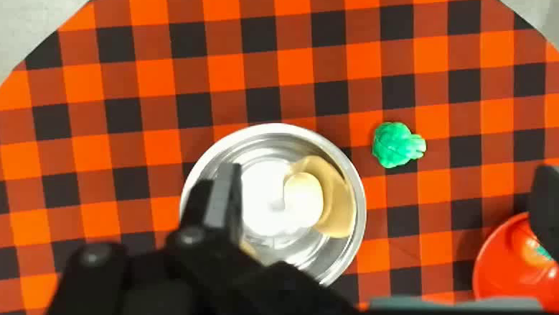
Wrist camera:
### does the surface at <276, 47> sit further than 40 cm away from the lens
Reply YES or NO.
YES.

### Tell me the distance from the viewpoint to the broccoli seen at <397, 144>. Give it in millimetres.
617

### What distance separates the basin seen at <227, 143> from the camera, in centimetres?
56.8

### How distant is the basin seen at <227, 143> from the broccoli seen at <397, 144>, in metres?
0.201

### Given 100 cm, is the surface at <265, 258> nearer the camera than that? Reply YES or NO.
YES.

